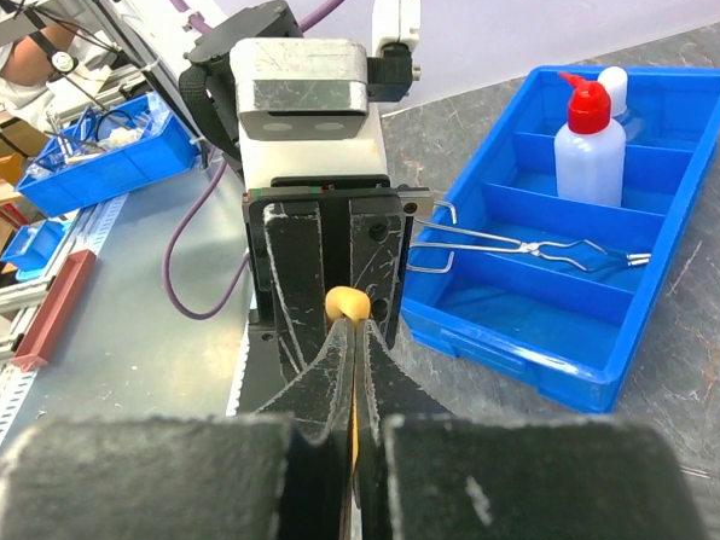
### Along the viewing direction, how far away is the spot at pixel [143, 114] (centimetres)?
94.9 centimetres.

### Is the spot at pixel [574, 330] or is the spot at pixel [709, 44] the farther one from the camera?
The spot at pixel [709, 44].

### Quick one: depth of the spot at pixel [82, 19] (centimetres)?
71.8 centimetres.

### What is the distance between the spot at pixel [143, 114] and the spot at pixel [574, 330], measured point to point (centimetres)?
90.2 centimetres.

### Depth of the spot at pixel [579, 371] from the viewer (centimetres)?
31.9 centimetres.

